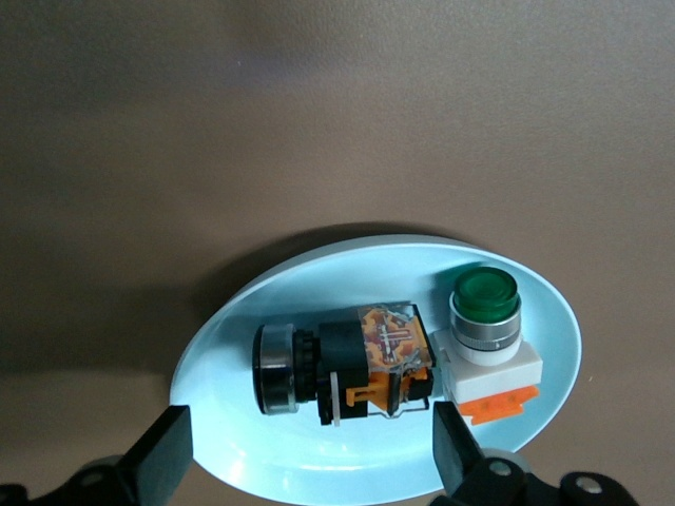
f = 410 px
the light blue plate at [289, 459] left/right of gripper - Left
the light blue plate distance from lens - 22.6 cm
